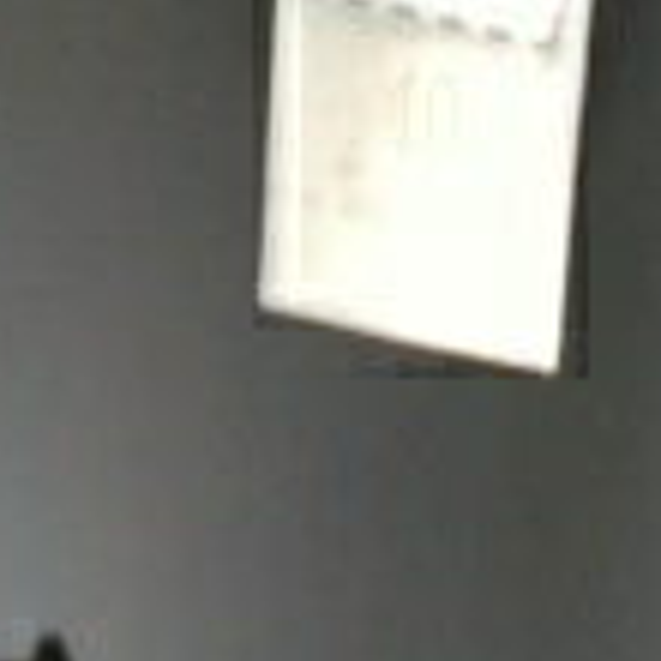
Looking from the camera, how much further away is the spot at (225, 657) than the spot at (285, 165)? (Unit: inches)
~1.7 inches
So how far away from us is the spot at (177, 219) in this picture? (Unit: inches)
~5.0 inches
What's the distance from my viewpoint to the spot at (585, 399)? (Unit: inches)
~4.9 inches
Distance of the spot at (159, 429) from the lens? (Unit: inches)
~5.2 inches
